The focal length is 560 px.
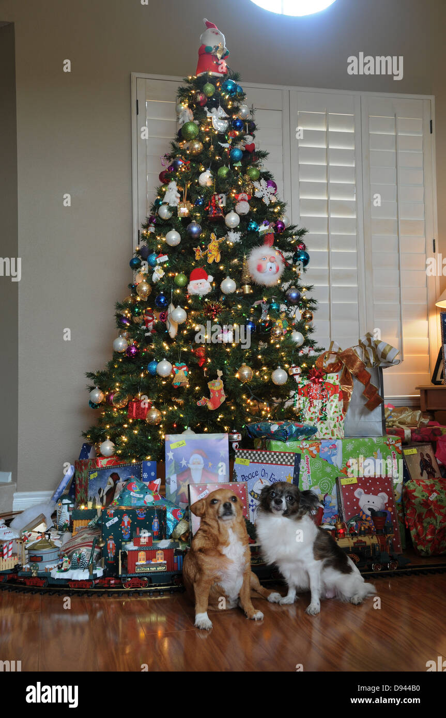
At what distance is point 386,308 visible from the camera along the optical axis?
4.41 meters

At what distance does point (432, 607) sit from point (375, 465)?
2.83 ft

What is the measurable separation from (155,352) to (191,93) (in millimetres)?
1613

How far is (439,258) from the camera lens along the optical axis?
179 inches

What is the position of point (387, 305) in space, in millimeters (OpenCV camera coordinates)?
(1295, -424, 4418)

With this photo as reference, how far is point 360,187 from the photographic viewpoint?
443 cm

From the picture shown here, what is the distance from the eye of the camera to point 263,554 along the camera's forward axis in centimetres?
203

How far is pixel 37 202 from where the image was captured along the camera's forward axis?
397cm

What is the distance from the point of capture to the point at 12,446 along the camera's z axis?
12.8ft

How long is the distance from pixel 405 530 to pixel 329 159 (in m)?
2.93

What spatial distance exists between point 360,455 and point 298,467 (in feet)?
1.28

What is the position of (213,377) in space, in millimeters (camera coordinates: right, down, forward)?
(-56, 104, 3195)

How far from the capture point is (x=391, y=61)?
462cm

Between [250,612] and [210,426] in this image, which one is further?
[210,426]

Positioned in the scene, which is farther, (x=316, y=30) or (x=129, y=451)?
(x=316, y=30)

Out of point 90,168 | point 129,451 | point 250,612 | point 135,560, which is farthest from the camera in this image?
point 90,168

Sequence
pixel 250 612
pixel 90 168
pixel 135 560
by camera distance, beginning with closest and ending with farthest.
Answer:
pixel 250 612 → pixel 135 560 → pixel 90 168

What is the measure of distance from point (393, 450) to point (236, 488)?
2.98 ft

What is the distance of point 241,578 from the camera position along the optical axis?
1890 millimetres

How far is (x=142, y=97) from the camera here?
4.13 m

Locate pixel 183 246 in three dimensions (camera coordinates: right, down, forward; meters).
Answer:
(-0.23, -0.66, 3.31)

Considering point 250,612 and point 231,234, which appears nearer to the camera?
point 250,612

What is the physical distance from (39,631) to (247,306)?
1.97 metres
